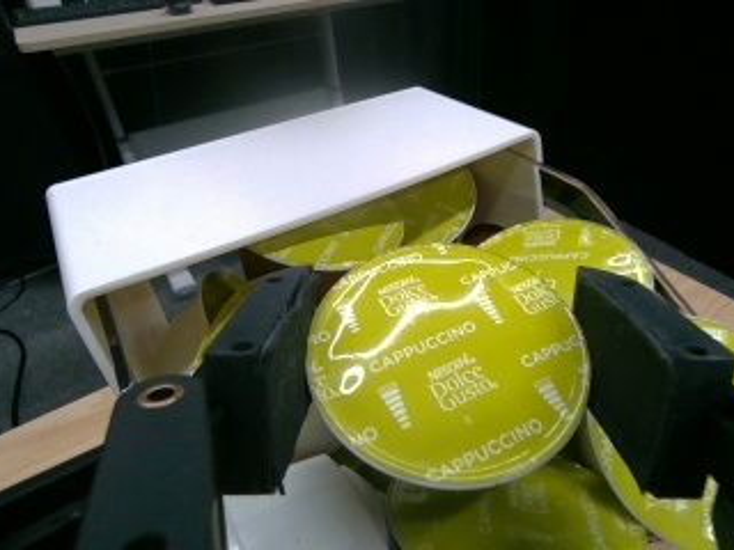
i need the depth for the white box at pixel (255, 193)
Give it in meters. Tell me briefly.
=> Approximately 0.136 m.
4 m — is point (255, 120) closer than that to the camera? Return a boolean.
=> true
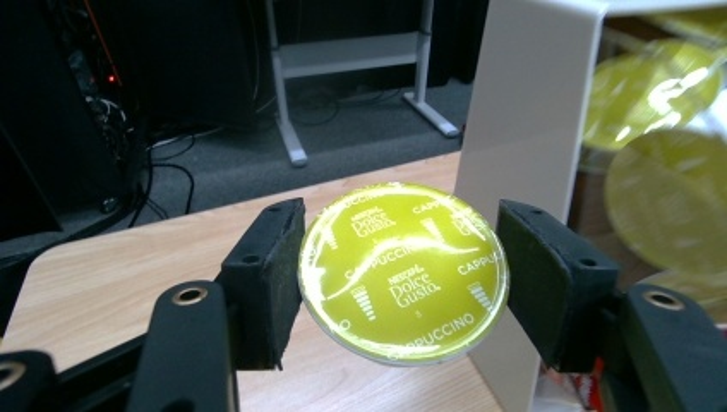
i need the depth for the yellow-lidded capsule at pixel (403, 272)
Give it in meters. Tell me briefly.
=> Approximately 0.088 m.
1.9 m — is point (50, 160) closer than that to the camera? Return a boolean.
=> true
